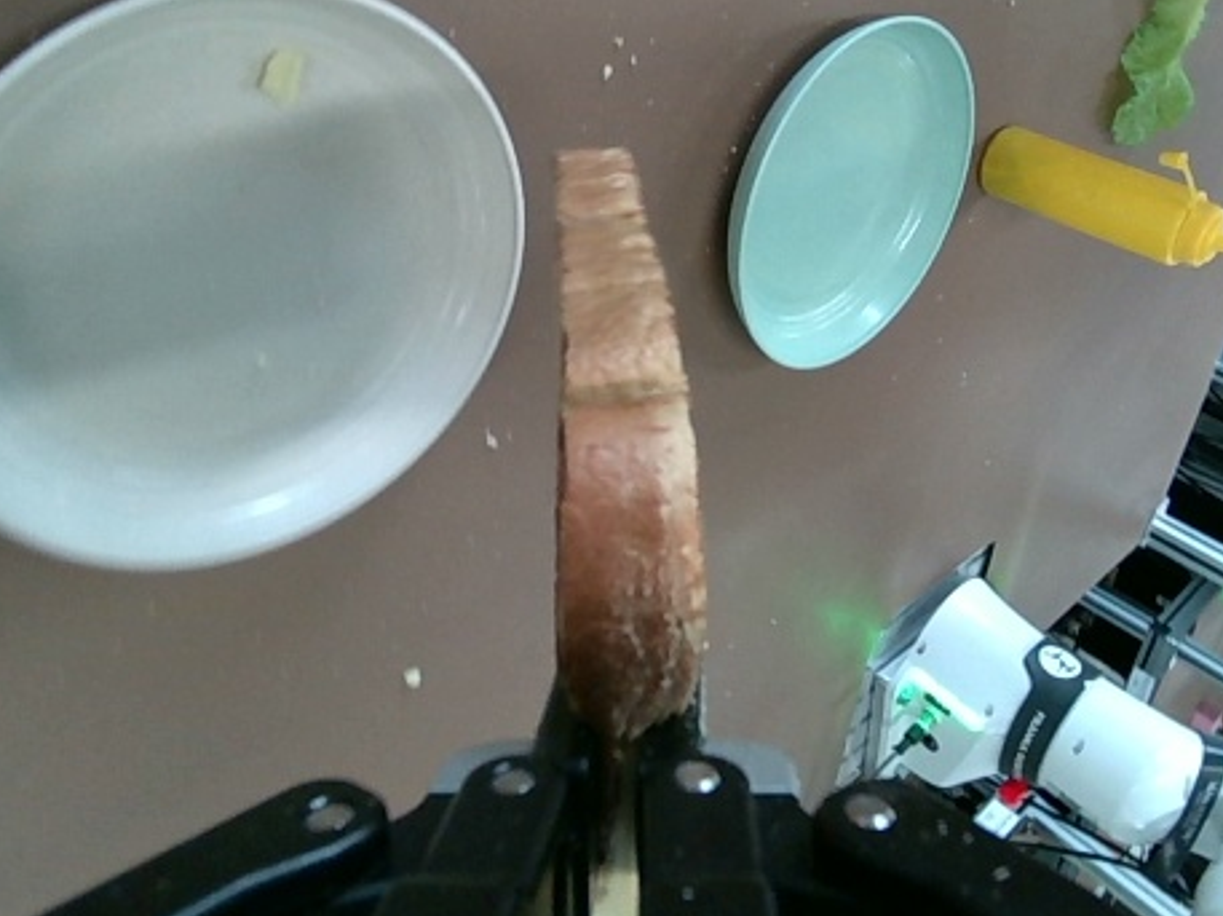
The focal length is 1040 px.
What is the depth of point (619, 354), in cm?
13.6
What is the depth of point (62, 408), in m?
0.315
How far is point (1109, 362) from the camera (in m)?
1.061
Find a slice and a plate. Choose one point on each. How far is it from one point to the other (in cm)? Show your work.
Slice: at (630, 483), depth ≈ 11.9 cm
Plate: at (148, 352), depth ≈ 32.9 cm
Gap across the image ≈ 16.7 cm
Depth gap = 32.9 - 11.9 = 21.0 cm
Total distance = sqrt(gap across the image^2 + depth gap^2) = sqrt(16.7^2 + 21.0^2) = 26.8 cm
